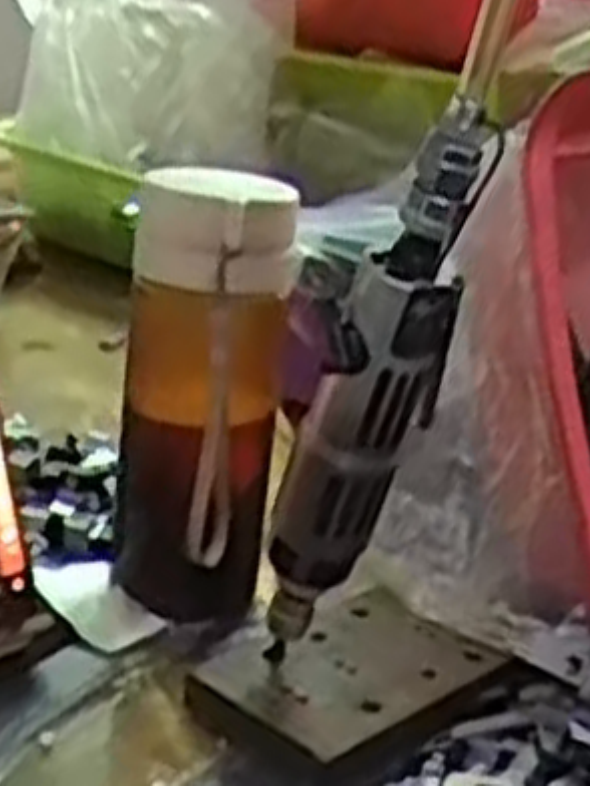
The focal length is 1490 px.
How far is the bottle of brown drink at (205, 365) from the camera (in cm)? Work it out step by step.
Edge pixels: (222, 168), (191, 622)
True span ≈ 20.5 cm
Apparent span = sqrt((222 - 191)^2 + (622 - 168)^2) = 455 px
Distance = focal length * true span / apparent span = 1490 * 20.5 / 455 = 67.1 cm
